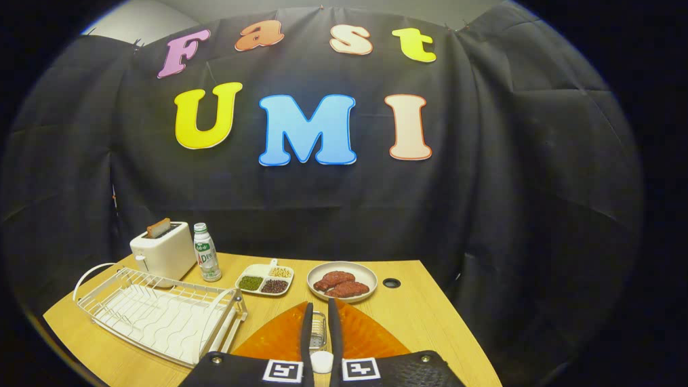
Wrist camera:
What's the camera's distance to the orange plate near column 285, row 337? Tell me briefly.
Looks like 8.0 cm.
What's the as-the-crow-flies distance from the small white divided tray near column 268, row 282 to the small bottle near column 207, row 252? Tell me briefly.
About 19.4 cm.
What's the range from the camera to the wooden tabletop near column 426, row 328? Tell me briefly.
37.4 cm from the camera.
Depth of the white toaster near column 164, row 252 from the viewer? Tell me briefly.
Roughly 41.6 cm.
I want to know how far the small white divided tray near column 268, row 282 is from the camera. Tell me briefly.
That's 53.3 cm.
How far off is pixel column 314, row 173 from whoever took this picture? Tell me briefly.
Roughly 75.2 cm.
